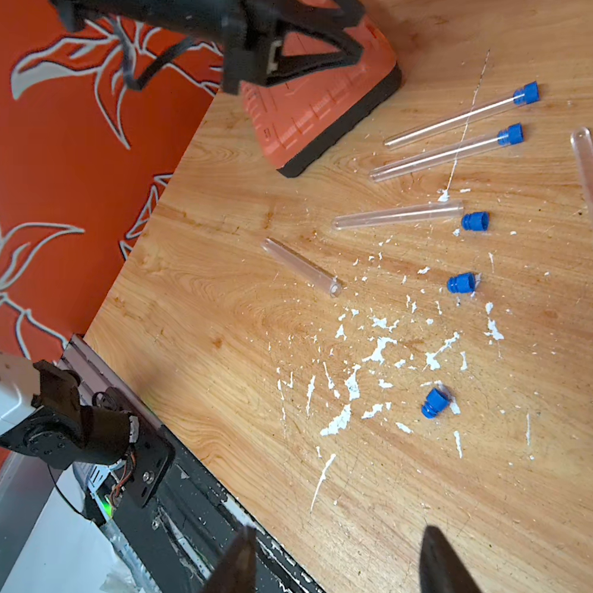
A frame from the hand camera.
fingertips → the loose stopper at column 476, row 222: 0.315 m
